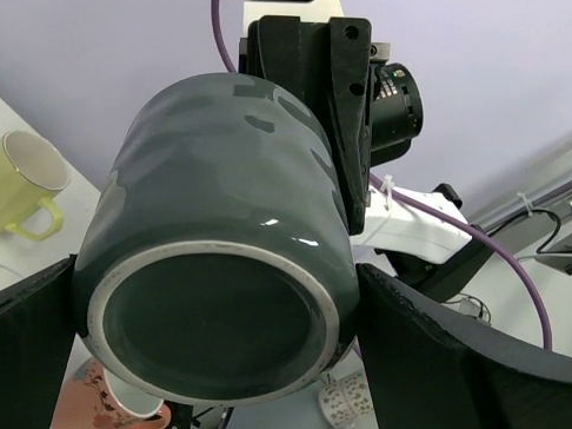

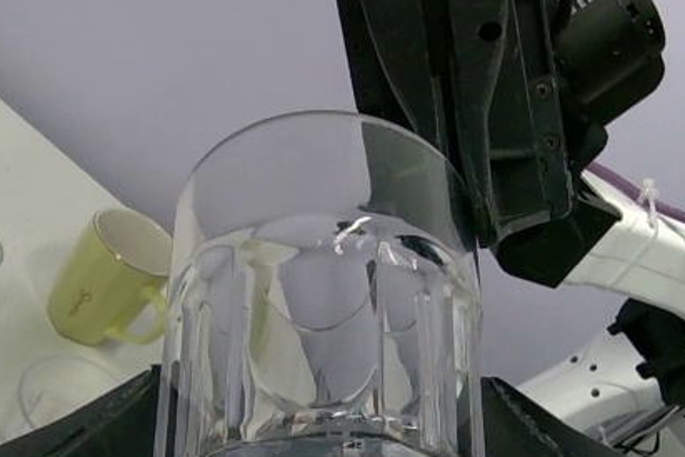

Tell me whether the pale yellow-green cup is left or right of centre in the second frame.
left
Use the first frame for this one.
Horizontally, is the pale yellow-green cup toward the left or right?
left
